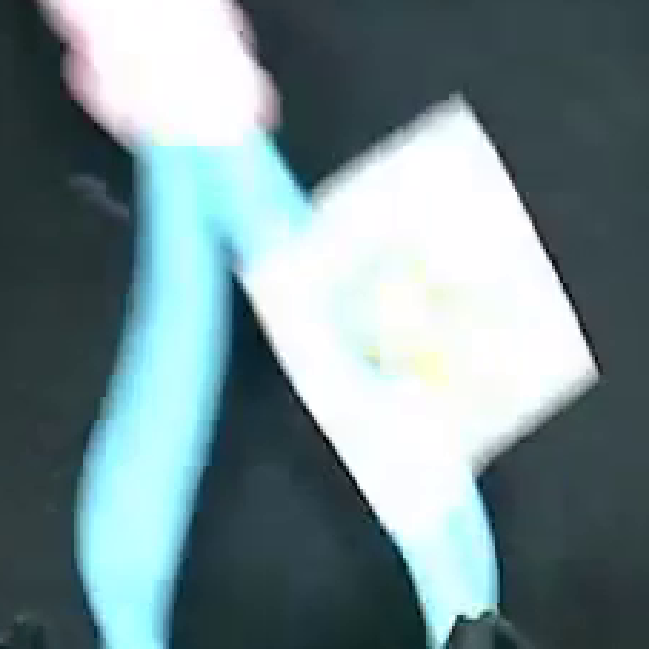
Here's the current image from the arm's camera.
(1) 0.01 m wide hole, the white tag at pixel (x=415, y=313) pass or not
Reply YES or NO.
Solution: NO
